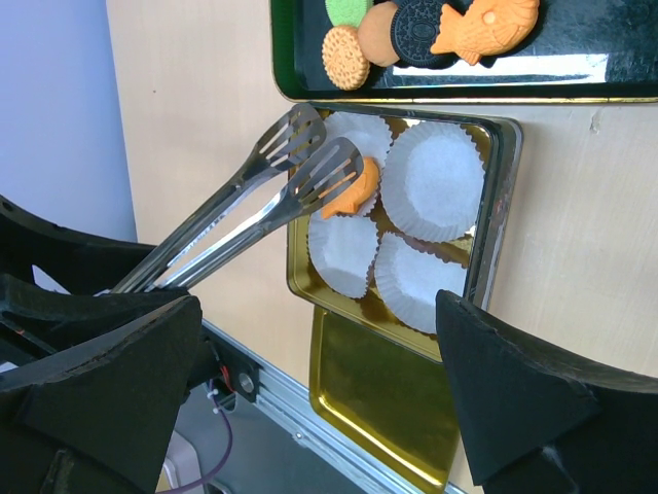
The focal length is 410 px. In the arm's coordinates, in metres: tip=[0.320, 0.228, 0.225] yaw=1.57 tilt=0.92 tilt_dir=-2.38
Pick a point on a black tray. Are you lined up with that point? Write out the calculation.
Black tray: pixel (590, 50)
Going straight down, the gripper lands at: (482, 233)
Error right in the image ≈ 0.038 m
Error up in the image ≈ 0.106 m
Image right, in the arm's axes = (cos(yaw), sin(yaw)) = (cos(1.57), sin(1.57)) = (0.001, 1.000)
Image up, in the arm's axes = (-sin(yaw), cos(yaw)) = (-1.000, 0.001)
Move = error right × image right + error up × image up = 0.038 × (0.001, 1.000) + 0.106 × (-1.000, 0.001) = (-0.106, 0.038) m
Target = tip + move = (0.320, 0.228) + (-0.106, 0.038) = (0.214, 0.266) m
Length of the move = √((-0.106)² + 0.038²) = 0.113 m
Lined up (within 0.02 m)? 0.113 ≥ 0.02, so no
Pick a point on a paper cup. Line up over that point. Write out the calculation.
Paper cup: pixel (409, 277)
Going straight down, the gripper lands at: (482, 233)
Error right in the image ≈ -0.074 m
Error up in the image ≈ -0.054 m
Image right, in the arm's axes = (cos(yaw), sin(yaw)) = (cos(1.57), sin(1.57)) = (0.001, 1.000)
Image up, in the arm's axes = (-sin(yaw), cos(yaw)) = (-1.000, 0.001)
Move = error right × image right + error up × image up = -0.074 × (0.001, 1.000) + (-0.054) × (-1.000, 0.001) = (0.054, -0.074) m
Target = tip + move = (0.320, 0.228) + (0.054, -0.074) = (0.374, 0.154) m
Length of the move = √(0.054² + (-0.074)²) = 0.092 m
Lined up before moving (within 0.02 m)? 0.092 ≥ 0.02, so no
